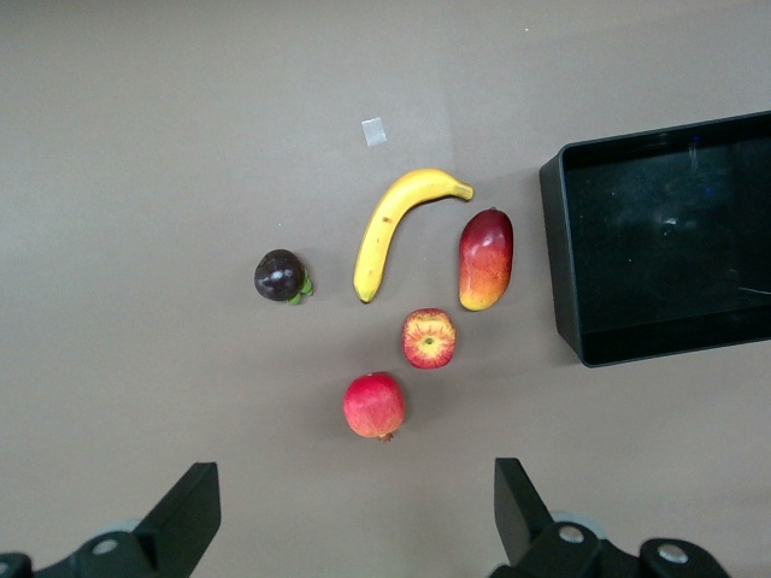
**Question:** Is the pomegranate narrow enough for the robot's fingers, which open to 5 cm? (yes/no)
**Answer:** no

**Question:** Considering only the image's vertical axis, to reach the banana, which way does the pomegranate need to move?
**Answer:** up

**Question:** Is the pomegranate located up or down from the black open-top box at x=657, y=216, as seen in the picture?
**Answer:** down

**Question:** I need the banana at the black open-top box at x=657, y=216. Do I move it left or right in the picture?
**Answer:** right

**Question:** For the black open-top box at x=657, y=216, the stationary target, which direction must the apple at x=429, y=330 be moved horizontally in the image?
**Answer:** right

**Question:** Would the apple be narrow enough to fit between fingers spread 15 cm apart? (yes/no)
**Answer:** yes

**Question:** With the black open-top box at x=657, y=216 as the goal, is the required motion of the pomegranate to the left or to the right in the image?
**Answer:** right

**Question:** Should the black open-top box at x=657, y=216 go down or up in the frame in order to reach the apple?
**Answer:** down

